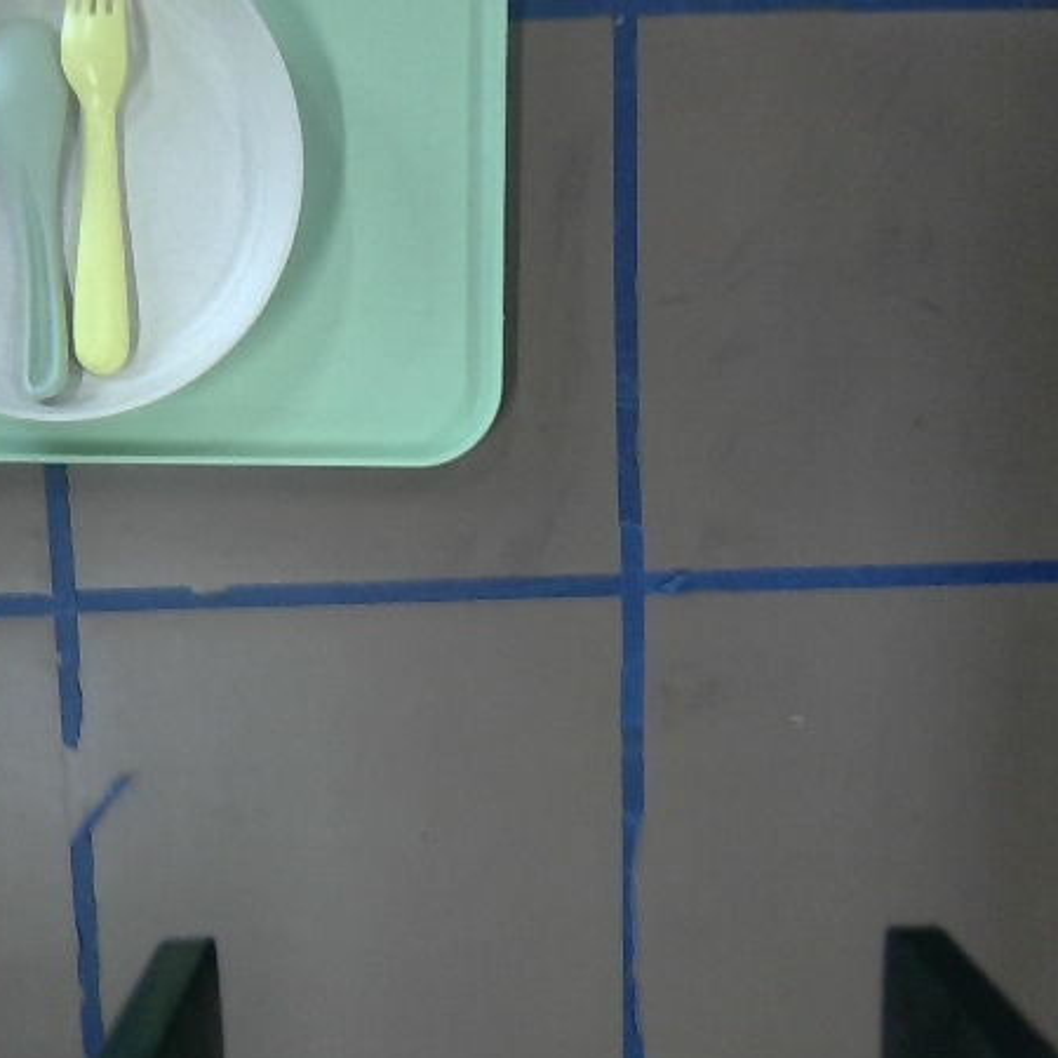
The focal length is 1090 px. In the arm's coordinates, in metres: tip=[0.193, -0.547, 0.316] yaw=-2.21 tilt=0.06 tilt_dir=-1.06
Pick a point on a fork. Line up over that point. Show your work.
Fork: pixel (106, 288)
Spot straight below the gripper: (479, 665)
Gap right in the picture ≈ -0.149 m
Gap up in the picture ≈ 0.161 m
Picture right, in the arm's axes = (cos(yaw), sin(yaw)) = (cos(-2.21), sin(-2.21)) = (-0.597, -0.803)
Picture up, in the arm's axes = (-sin(yaw), cos(yaw)) = (0.803, -0.597)
Move = gap right · picture right + gap up · picture up = -0.149 · (-0.597, -0.803) + 0.161 · (0.803, -0.597) = (0.218, 0.024) m
Target = tip + move = (0.193, -0.547) + (0.218, 0.024) = (0.411, -0.523) m
Distance to move = √(0.218² + 0.024²) = 0.219 m
Lined up to begin with (within 0.02 m)? 0.219 ≥ 0.02, so no
